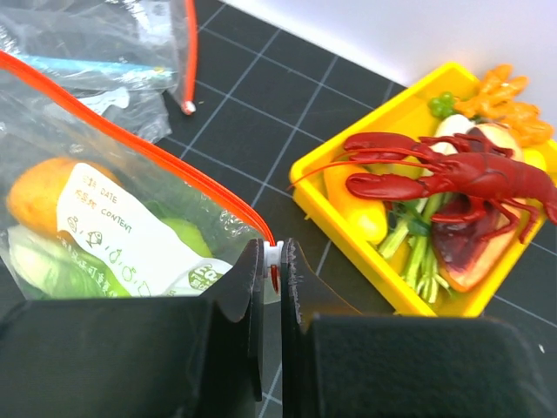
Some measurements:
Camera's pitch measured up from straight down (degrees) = 29°
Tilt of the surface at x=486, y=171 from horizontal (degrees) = 24°
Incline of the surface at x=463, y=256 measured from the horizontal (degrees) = 23°
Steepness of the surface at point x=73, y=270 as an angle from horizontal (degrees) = 56°
